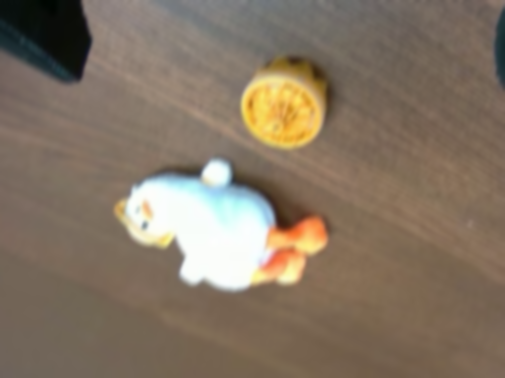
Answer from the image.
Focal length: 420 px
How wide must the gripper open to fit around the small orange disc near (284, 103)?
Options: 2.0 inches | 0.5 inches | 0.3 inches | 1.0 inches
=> 2.0 inches
